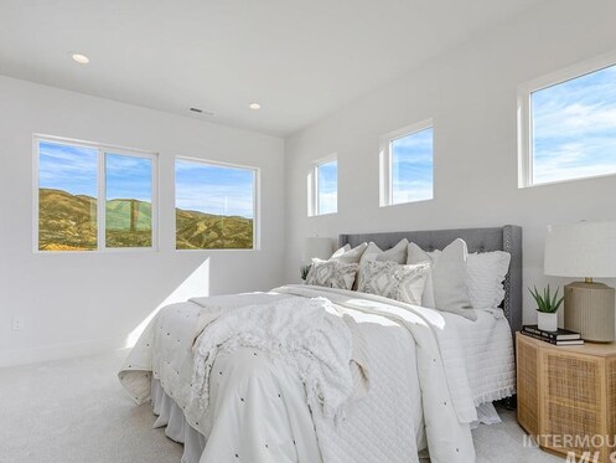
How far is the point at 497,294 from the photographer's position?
8.08 feet

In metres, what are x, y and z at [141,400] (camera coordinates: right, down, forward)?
(-1.15, 1.16, 2.34)

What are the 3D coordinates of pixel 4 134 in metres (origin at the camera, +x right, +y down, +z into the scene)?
(-2.79, -0.89, 3.10)

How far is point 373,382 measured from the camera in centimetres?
162

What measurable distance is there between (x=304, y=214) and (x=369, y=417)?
3.36m

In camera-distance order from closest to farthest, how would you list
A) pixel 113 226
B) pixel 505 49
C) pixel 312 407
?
pixel 312 407
pixel 505 49
pixel 113 226

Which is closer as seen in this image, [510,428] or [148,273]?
[510,428]

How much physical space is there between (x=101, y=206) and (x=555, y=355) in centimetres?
403

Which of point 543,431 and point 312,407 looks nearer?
point 312,407

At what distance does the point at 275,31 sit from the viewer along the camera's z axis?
8.66 ft

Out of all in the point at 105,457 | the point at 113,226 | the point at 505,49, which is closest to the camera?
the point at 105,457

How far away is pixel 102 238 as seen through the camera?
12.1ft

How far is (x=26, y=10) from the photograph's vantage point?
228cm

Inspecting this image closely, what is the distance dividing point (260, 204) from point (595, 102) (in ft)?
11.4

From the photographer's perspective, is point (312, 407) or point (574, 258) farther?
point (574, 258)

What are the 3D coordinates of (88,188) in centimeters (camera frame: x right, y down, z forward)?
(-234, -46, 365)

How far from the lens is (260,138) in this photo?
4877 mm

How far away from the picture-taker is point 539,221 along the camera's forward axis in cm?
250

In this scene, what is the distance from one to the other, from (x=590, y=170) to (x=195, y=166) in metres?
3.77

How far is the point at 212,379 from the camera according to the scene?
59.1 inches

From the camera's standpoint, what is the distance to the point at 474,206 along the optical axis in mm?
2895

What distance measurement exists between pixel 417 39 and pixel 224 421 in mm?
2875

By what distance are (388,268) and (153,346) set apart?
1698mm
